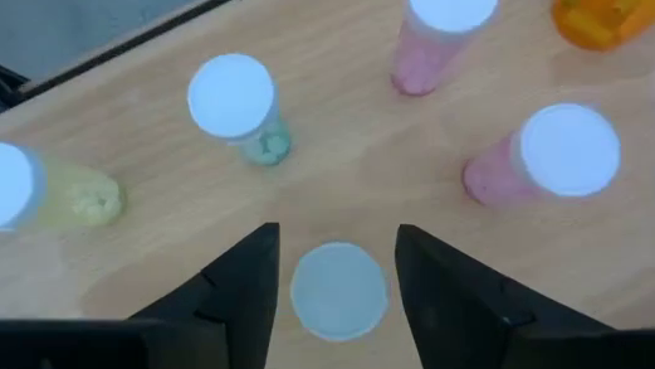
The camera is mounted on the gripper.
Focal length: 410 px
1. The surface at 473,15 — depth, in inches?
roughly 4.8in
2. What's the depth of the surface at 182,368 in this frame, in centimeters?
roughly 4.5cm
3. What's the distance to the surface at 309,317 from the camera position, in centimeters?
roughly 11.3cm
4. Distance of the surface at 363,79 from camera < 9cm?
no
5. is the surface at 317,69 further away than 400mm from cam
no
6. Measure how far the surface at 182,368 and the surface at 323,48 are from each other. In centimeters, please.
roughly 16.4cm
